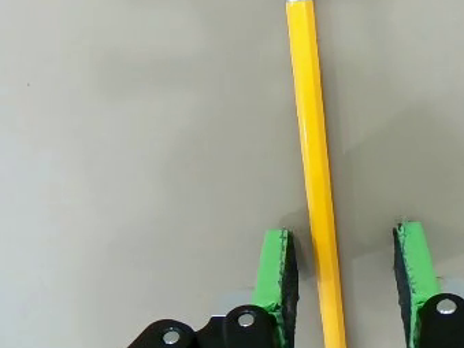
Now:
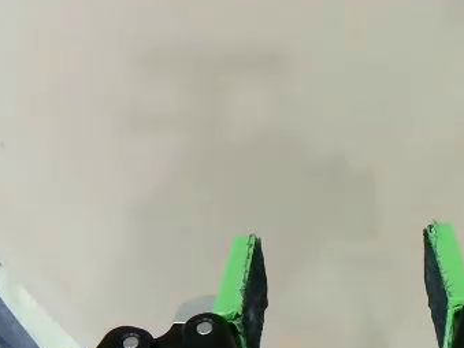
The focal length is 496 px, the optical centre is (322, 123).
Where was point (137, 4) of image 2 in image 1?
[101, 100]
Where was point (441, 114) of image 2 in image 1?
out of view
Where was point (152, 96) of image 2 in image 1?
[113, 242]
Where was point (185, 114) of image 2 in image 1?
[160, 279]
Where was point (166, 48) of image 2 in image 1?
[141, 183]
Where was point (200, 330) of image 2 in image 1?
on the gripper
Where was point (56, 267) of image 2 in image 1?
out of view
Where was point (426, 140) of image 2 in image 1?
out of view
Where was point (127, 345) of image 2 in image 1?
on the gripper
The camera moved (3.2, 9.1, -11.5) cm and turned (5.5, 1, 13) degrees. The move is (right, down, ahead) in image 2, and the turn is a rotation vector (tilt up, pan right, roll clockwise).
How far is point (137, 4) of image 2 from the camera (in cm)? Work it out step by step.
Same point in image 1: (101, 100)
Lens distortion: too large to triangulate
Depth by eye ≈ 26.5 cm
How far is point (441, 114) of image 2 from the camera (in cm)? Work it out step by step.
Same point in image 1: out of view, so can't triangulate
Depth by eye ≈ 28.1 cm
